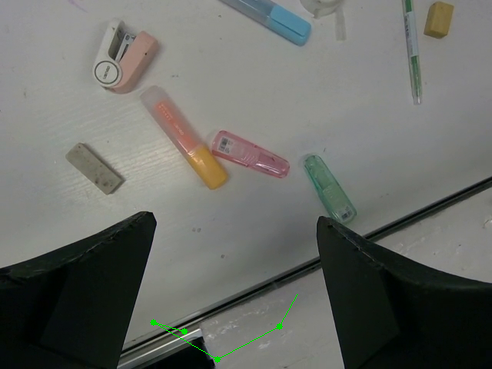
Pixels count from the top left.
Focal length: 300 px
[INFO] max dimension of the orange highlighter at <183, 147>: 11.7 cm
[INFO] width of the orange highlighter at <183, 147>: 2.4 cm
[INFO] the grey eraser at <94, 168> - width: 2.4 cm
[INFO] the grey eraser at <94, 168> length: 5.7 cm
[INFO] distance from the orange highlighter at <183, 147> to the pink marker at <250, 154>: 6.8 cm
